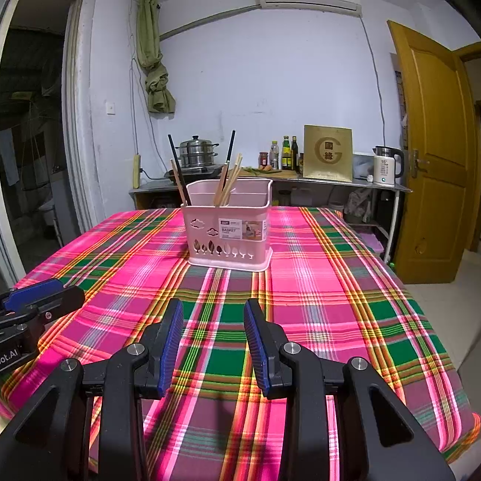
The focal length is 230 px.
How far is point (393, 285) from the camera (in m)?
0.278
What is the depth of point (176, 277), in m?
0.376
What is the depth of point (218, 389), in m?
0.186
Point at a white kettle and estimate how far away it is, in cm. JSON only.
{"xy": [384, 162], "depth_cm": 95.2}
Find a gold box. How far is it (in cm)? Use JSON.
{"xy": [327, 145], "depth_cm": 104.0}
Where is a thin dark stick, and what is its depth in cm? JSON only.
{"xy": [183, 186], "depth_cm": 35.0}
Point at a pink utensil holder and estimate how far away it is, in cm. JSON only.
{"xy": [228, 236], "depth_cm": 36.9}
